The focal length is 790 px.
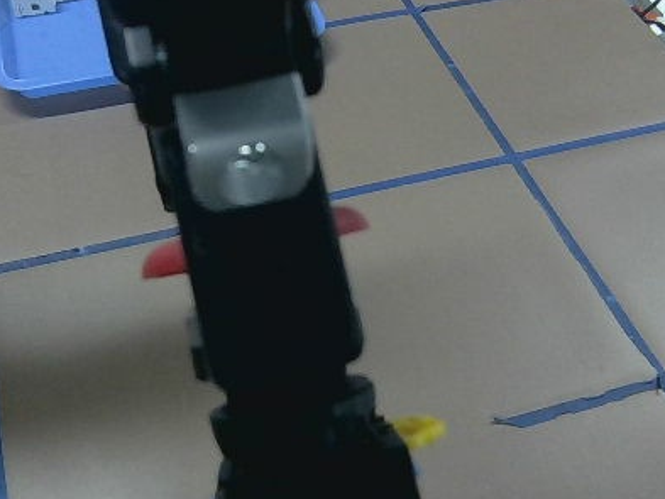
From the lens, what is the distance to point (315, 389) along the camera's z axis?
9.84 inches

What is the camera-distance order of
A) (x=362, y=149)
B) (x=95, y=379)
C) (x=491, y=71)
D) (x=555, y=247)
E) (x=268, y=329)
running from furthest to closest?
(x=491, y=71), (x=362, y=149), (x=555, y=247), (x=95, y=379), (x=268, y=329)

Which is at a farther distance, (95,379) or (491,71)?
(491,71)

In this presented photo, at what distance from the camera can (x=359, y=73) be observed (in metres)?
0.799

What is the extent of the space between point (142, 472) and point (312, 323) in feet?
1.103

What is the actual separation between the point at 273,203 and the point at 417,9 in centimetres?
70.4

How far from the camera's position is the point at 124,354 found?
22.88 inches

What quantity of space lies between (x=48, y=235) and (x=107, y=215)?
0.051 m

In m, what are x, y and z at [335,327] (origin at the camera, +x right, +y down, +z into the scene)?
(0.001, 0.024, 0.241)

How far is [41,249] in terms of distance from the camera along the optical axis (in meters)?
0.638

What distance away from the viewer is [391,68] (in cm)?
80.7

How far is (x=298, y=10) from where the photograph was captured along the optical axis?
0.208 metres

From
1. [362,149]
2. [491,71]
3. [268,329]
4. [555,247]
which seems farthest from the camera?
[491,71]

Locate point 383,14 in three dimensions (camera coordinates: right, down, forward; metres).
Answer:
(0.055, -0.256, 0.865)

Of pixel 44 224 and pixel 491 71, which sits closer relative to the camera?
pixel 44 224

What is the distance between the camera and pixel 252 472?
259 millimetres

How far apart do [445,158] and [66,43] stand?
1.338 feet

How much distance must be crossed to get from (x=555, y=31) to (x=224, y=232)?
72.7 cm

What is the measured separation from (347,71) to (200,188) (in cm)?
60.5

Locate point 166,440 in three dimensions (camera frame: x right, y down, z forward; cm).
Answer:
(-11.5, 13.3, 54.0)

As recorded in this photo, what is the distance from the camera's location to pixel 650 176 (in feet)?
2.390

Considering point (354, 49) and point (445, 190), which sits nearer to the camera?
point (445, 190)

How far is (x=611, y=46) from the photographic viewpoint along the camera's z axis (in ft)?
2.778
